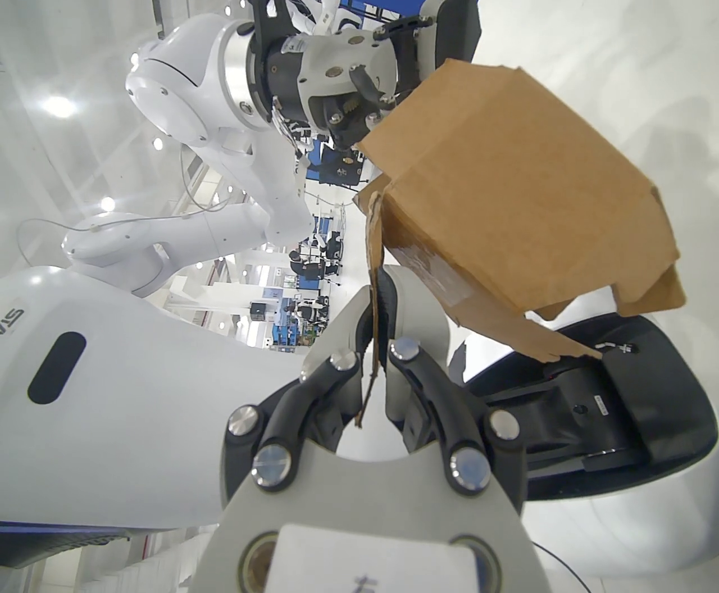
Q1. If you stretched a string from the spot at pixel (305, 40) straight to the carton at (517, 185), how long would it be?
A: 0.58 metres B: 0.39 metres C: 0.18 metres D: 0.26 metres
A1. C: 0.18 metres

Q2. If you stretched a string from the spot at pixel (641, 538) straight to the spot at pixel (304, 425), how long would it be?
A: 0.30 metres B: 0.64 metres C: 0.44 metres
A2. B: 0.64 metres

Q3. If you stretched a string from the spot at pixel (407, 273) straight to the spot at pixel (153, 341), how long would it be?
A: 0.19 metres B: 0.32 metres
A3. B: 0.32 metres

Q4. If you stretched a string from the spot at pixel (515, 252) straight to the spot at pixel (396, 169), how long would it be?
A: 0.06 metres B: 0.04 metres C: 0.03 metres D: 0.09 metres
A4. A: 0.06 metres

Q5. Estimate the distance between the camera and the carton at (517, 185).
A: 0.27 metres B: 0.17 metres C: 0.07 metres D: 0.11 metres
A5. D: 0.11 metres

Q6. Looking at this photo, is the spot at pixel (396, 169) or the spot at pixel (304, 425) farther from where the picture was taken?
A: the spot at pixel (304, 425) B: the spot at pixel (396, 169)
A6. B: the spot at pixel (396, 169)

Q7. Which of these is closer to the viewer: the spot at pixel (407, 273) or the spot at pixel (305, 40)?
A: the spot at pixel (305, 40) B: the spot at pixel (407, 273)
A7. B: the spot at pixel (407, 273)

